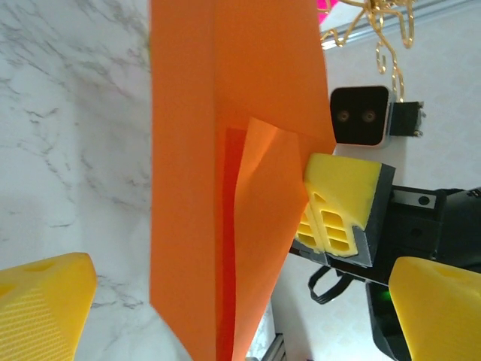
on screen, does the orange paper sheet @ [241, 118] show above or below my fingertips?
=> Above.
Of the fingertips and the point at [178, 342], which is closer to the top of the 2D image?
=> The fingertips.
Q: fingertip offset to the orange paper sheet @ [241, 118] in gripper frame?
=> Left: 0.1 centimeters, then up: 4.0 centimeters, then forward: 3.3 centimeters.
